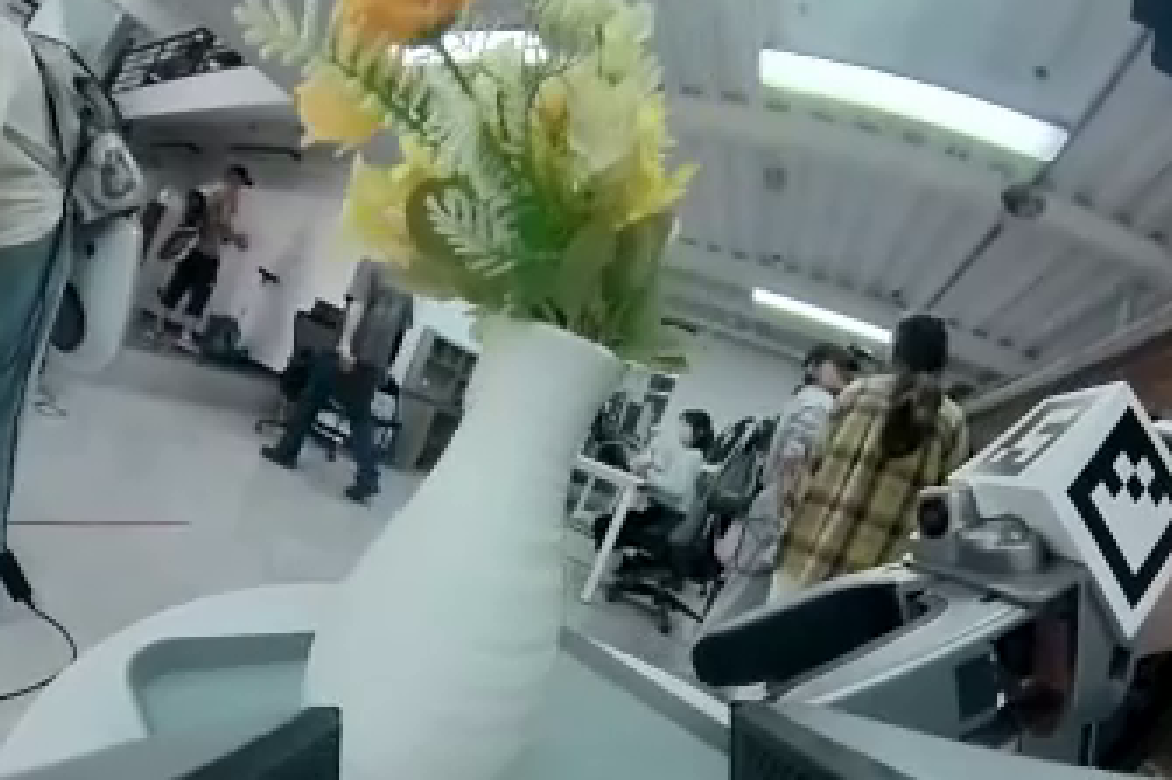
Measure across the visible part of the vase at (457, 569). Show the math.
True size ≈ 7.4 cm
Opposite edges: (375, 542), (561, 604)
Size in the image = sqrt((561 - 375)^2 + (604 - 542)^2) = 196 px
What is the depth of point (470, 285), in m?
0.18
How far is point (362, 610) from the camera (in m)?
0.18
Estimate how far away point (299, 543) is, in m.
2.15
